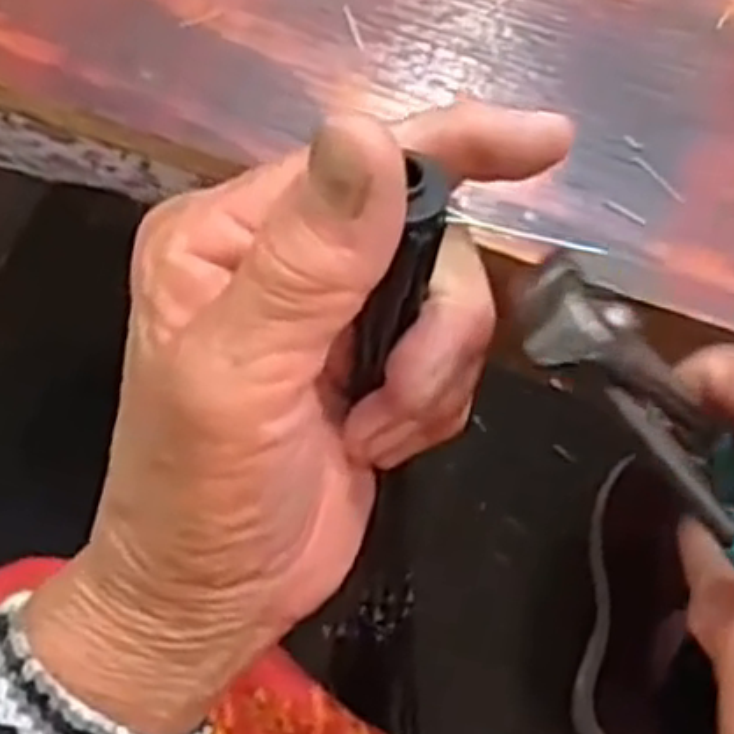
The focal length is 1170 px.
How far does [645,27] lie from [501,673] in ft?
1.786

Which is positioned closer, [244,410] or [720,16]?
[244,410]

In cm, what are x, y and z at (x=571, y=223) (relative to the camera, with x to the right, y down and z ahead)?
(6.0, -4.2, 33.8)

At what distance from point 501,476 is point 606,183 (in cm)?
49.3

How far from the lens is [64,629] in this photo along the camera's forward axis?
25.1 cm

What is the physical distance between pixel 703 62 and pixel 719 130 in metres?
0.025

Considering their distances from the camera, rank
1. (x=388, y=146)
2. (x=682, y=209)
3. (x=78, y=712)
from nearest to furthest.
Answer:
(x=388, y=146) → (x=78, y=712) → (x=682, y=209)

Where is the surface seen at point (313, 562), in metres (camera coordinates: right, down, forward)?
(-0.012, 0.043, 0.259)

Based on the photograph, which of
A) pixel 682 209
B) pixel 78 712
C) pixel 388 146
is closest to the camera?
pixel 388 146

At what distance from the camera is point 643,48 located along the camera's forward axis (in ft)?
1.177

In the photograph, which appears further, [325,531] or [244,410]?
[325,531]

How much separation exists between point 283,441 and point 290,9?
0.644 ft

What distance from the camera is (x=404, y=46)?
36.1 cm

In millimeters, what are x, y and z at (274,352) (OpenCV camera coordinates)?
(-16, -3, 209)

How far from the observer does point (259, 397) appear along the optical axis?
212 millimetres

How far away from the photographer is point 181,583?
238mm

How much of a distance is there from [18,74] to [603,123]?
179 millimetres

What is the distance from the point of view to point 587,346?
0.214 m

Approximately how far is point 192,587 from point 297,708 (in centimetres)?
20.4

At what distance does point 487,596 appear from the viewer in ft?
2.670

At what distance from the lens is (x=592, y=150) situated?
34.9cm

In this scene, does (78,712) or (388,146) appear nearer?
(388,146)

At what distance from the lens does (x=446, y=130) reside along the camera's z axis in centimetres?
23.1
